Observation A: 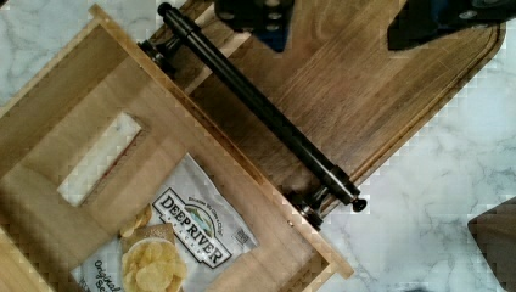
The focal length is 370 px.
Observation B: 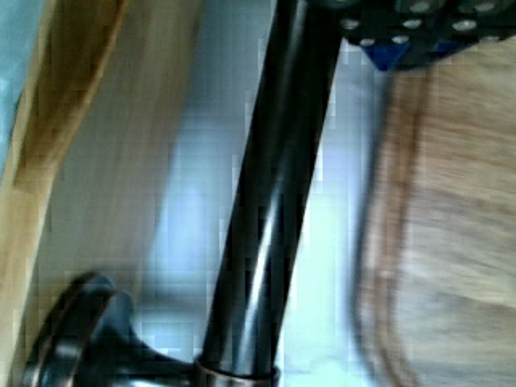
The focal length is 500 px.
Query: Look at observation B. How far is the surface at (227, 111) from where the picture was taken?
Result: 9.0 inches
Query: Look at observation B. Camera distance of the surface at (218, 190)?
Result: 9.0 inches
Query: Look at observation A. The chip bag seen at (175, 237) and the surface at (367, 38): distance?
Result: 12.5 inches
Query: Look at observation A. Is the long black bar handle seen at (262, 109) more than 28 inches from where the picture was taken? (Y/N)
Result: N
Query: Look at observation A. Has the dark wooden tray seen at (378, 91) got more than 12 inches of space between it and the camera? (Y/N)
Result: Y
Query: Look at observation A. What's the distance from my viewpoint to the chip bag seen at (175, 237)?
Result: 15.7 inches
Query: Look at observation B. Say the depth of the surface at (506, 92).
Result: 8.2 inches
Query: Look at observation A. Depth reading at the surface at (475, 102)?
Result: 17.3 inches
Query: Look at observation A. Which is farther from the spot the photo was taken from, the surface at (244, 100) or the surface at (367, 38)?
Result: the surface at (367, 38)
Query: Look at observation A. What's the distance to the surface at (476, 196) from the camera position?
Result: 17.0 inches
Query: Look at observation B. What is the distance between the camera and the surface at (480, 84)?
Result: 8.2 inches
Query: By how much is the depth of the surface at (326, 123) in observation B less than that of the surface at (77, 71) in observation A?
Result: 7.6 inches
